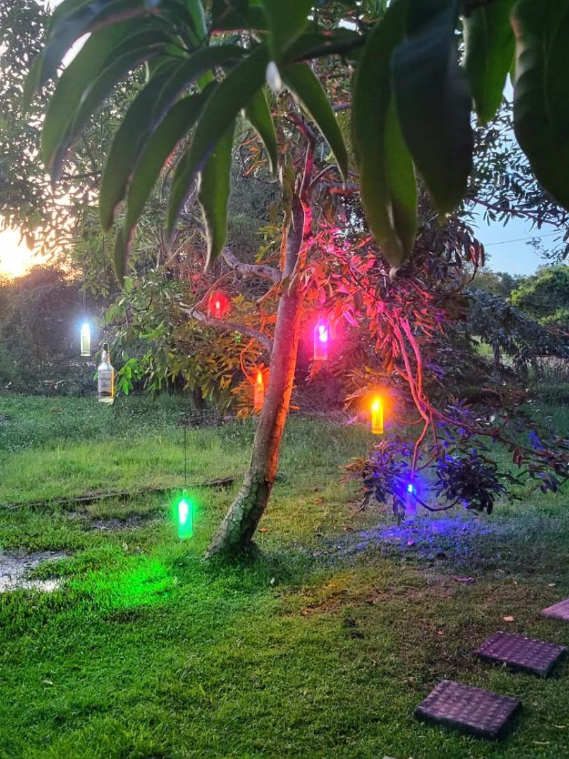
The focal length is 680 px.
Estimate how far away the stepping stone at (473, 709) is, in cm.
221.7
